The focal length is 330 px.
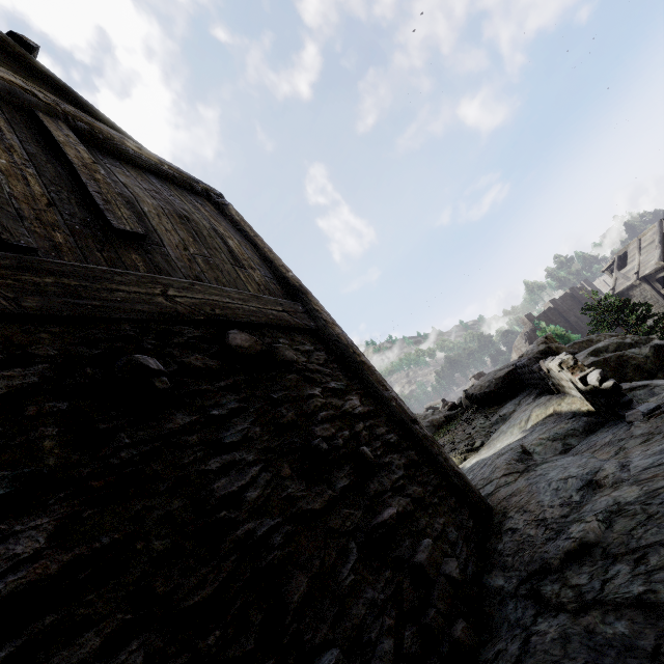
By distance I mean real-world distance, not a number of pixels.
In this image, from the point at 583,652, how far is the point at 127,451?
85.0 inches

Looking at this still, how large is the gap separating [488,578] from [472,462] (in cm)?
368

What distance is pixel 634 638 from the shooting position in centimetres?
135

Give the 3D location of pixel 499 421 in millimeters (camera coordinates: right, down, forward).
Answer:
(4258, 2281, 8438)

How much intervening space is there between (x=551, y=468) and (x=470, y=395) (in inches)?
313

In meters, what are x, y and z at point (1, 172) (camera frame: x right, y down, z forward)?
(-2.05, -0.99, 2.06)

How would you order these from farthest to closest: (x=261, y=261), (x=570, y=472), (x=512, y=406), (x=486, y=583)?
(x=512, y=406) → (x=261, y=261) → (x=570, y=472) → (x=486, y=583)

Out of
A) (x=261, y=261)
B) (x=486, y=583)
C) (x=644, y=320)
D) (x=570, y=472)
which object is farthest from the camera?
(x=644, y=320)

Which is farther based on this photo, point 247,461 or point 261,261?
point 261,261

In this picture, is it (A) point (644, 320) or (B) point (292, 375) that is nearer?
(B) point (292, 375)

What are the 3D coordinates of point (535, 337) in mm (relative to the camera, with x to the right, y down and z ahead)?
(25944, 726, 42250)

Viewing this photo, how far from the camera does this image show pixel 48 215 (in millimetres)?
2078

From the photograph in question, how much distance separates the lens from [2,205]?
1.87 meters

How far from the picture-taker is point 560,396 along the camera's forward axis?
5934 millimetres

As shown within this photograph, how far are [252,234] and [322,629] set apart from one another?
4041mm

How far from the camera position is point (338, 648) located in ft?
4.69

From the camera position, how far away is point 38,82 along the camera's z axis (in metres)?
3.55

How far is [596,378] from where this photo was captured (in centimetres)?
377

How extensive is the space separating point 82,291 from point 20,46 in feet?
12.9

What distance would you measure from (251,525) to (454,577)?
1483 millimetres

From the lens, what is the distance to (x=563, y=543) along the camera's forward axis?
212 cm

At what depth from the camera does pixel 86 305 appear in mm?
1767

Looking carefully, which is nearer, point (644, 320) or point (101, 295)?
point (101, 295)
